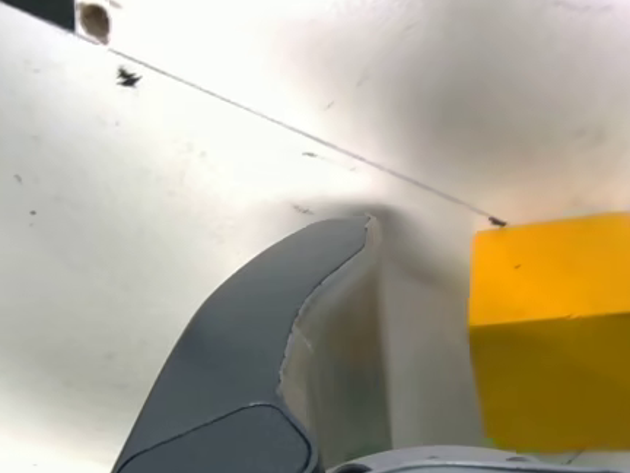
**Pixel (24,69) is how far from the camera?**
6.3 inches.

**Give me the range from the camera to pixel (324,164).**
5.9 inches.

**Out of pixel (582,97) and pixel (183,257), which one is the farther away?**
Pixel (183,257).

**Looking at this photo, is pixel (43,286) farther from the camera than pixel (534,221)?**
Yes.

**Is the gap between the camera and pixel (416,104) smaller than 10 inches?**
Yes.

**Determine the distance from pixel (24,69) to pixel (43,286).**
2.9 inches.

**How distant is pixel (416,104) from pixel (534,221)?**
1.7 inches.

